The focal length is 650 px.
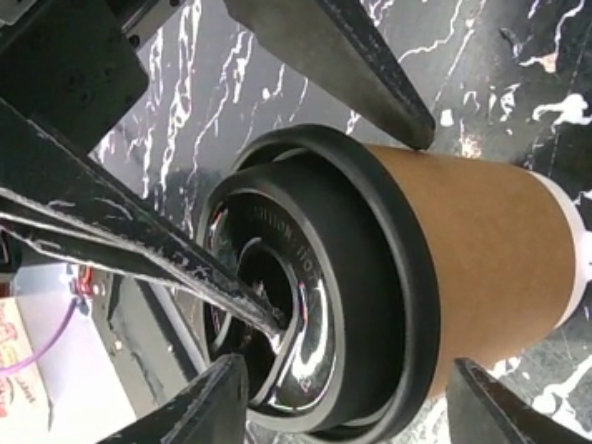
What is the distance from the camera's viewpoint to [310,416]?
0.159 metres

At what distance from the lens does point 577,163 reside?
0.208 meters

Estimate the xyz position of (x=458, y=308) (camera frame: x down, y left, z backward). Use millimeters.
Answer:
(21, -39, -152)

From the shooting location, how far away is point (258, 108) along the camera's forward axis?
0.375 meters

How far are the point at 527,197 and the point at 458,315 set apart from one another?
58 mm

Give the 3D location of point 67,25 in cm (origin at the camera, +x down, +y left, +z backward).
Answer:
(-4.7, 5.5, -16.7)

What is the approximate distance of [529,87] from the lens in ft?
0.730

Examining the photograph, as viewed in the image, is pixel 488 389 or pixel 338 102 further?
pixel 338 102

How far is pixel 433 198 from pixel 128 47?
93 millimetres

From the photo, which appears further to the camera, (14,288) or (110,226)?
(14,288)

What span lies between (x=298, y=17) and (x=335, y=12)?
0.049 feet

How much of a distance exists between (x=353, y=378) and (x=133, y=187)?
17.15 inches

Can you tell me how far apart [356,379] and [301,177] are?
51mm

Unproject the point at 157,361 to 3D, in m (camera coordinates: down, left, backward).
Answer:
(0.116, 0.114, -0.541)

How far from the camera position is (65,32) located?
0.168 meters

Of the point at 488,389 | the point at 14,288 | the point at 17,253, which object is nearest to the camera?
the point at 488,389

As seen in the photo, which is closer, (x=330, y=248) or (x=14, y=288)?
(x=330, y=248)

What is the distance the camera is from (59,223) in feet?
0.537

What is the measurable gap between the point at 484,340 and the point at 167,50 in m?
0.367

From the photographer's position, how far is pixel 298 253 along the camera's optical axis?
15.9 cm

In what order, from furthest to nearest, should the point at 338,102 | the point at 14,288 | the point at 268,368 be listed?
1. the point at 14,288
2. the point at 338,102
3. the point at 268,368

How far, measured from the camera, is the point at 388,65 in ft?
0.561

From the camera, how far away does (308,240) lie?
0.507 feet
